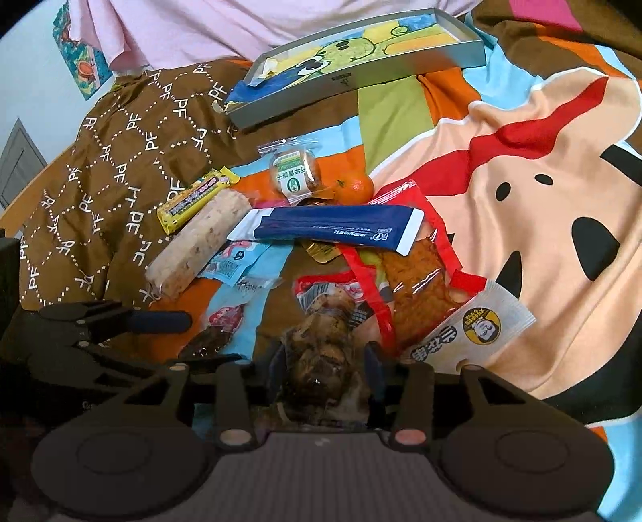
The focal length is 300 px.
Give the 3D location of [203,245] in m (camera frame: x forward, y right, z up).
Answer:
(0.262, -0.113, 0.031)

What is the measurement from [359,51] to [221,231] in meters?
0.37

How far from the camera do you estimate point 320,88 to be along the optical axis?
0.31m

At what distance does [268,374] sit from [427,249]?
13.0 cm

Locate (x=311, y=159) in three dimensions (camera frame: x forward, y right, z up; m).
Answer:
(0.276, -0.012, 0.117)

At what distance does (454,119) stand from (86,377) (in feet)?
1.13

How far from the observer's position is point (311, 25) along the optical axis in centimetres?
40.0

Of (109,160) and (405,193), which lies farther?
(109,160)

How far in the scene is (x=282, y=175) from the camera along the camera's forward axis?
0.28m

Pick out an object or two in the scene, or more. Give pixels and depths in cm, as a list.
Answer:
- brown mottled snack (321,341): 13.4 cm

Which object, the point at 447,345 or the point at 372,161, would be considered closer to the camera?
the point at 447,345

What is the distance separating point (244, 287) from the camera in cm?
23.2

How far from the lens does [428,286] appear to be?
0.16 metres

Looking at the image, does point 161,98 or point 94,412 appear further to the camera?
point 161,98

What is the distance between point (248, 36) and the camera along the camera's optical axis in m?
0.43

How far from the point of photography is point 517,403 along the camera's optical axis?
6.4 cm

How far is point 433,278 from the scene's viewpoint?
164mm

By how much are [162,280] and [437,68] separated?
371 mm
